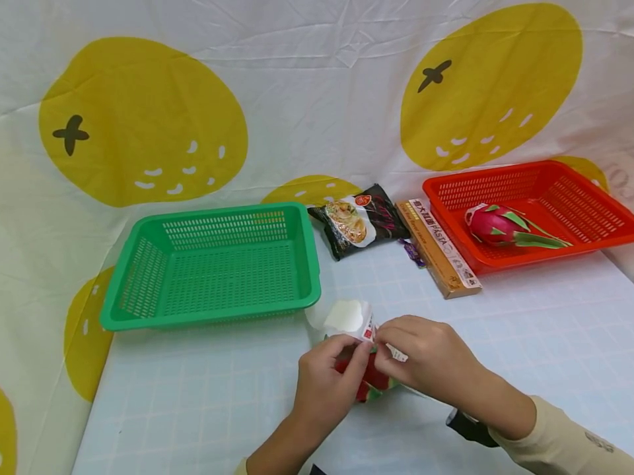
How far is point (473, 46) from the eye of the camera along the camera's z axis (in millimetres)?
502

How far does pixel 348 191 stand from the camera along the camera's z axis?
73.4 cm

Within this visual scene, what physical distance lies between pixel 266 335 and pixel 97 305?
11.85 inches

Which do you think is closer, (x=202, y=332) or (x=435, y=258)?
(x=202, y=332)

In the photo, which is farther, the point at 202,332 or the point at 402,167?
the point at 402,167

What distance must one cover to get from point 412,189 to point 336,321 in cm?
49.3

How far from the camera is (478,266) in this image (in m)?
0.606

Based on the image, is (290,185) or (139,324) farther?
(290,185)

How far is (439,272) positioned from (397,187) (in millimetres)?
254

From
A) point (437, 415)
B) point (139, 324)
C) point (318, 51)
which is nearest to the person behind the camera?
point (437, 415)

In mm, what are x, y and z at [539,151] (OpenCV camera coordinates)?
(507, -219, 698)

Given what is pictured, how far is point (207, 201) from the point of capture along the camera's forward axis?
68.7 centimetres

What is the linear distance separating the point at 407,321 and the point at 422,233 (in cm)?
38.4

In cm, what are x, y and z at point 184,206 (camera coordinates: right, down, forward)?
(-29.8, -7.8, 68.7)

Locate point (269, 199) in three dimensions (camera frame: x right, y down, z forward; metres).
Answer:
(-0.108, -0.098, 0.701)

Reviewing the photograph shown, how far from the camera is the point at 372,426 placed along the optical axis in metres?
0.449

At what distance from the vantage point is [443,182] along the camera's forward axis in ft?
2.262

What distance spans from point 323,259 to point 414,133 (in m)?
0.345

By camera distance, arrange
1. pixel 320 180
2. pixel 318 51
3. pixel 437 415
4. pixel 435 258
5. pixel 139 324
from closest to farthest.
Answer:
pixel 437 415 → pixel 318 51 → pixel 139 324 → pixel 435 258 → pixel 320 180

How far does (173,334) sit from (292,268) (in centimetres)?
25.9

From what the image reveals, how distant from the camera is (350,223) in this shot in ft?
2.225

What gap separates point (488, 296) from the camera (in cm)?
59.4

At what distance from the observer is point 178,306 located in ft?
1.953
